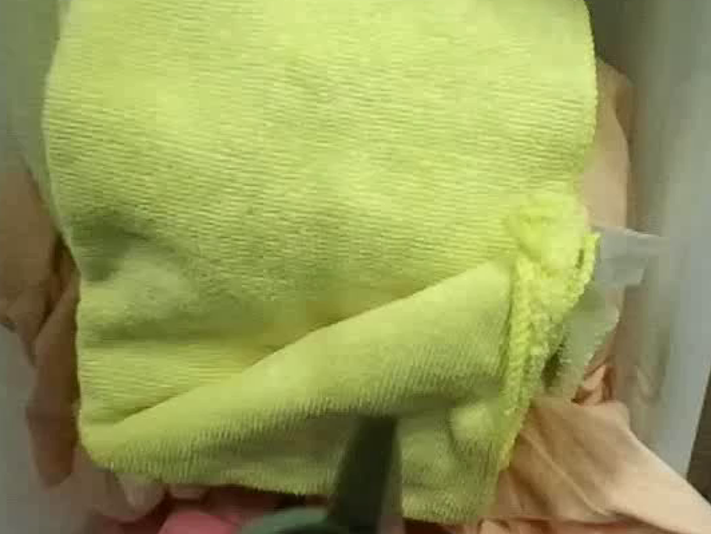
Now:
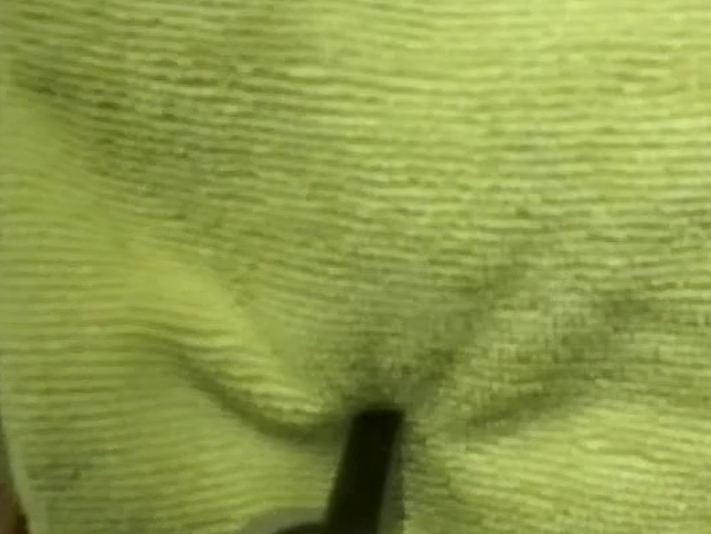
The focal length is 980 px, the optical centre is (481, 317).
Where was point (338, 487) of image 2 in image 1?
on the gripper
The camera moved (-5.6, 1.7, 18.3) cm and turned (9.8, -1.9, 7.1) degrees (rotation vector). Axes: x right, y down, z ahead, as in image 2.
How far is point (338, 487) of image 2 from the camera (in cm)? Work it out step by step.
In image 1: it moves with the camera, so can't triangulate
Depth by eye ≈ 13.3 cm
